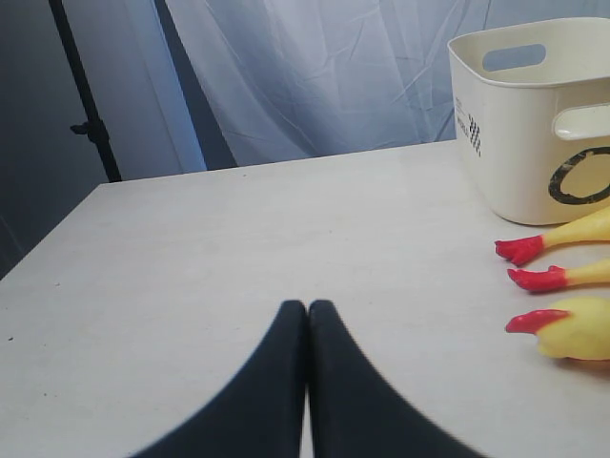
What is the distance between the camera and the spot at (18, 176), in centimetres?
116.7 centimetres
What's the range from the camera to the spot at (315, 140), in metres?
0.906 metres
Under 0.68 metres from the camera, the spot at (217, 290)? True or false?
true
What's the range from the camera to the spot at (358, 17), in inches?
29.6 inches
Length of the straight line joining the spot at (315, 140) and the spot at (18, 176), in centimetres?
77.1 centimetres
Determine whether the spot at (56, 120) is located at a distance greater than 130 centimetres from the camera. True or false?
false
